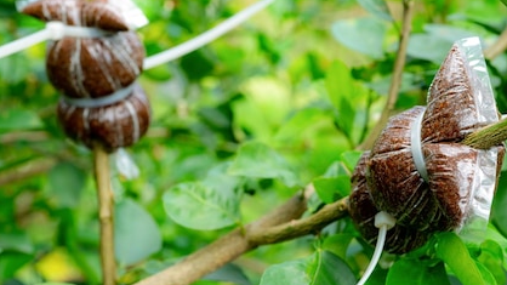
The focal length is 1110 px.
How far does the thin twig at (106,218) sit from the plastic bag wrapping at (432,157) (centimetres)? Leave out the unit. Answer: 24.4
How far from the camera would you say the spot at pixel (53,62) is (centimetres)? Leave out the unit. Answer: 64.2
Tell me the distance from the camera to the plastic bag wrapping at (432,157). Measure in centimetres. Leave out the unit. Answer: 50.7
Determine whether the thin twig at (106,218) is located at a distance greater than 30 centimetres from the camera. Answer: Yes
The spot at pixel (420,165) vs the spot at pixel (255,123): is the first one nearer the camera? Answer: Yes
